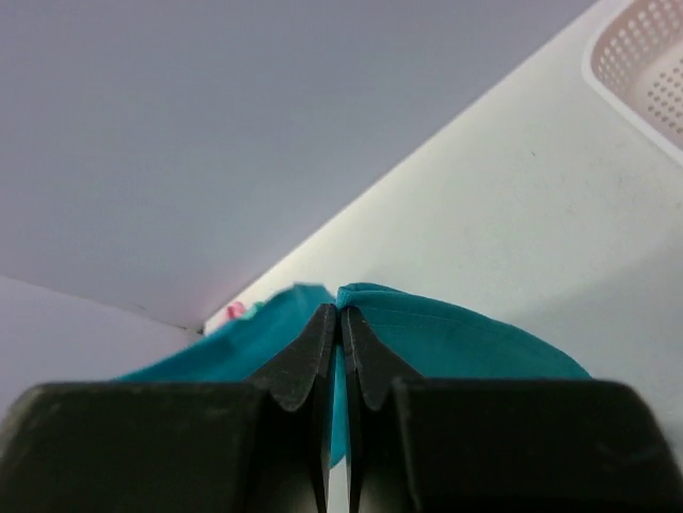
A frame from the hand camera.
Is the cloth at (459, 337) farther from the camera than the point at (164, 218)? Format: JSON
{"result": false}
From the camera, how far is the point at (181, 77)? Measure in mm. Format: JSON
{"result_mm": 589}
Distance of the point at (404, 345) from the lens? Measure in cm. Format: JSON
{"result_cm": 15.2}
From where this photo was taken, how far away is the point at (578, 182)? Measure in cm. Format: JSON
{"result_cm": 50.2}
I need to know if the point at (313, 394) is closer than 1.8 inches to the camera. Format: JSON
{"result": false}
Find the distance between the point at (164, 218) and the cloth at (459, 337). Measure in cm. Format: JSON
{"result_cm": 74.2}
